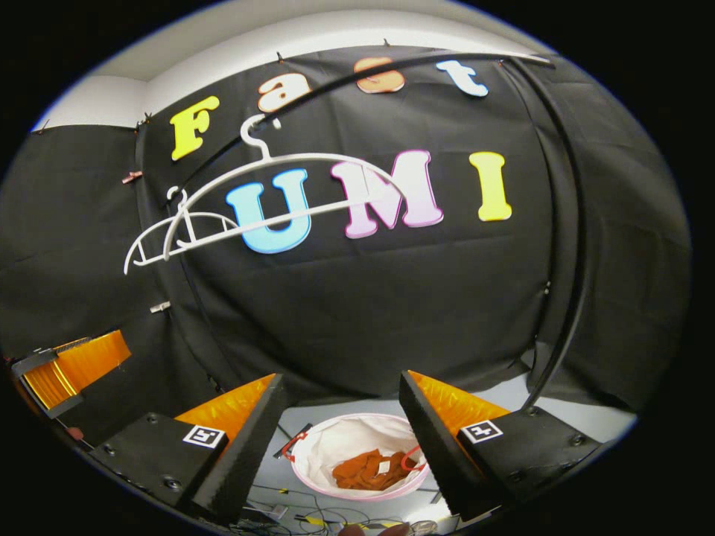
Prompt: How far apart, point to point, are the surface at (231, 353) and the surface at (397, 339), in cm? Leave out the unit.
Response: 73.5

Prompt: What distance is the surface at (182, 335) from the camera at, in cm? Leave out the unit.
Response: 87.0

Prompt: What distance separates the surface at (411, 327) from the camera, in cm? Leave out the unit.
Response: 93.9

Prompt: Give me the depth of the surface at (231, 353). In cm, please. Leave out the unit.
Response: 89.0

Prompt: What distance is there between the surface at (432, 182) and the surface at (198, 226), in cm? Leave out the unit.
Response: 93.2

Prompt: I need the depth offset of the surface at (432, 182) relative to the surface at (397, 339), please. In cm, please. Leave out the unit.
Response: -16.6

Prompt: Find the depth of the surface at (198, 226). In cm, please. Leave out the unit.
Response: 80.4

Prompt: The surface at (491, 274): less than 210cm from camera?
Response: yes

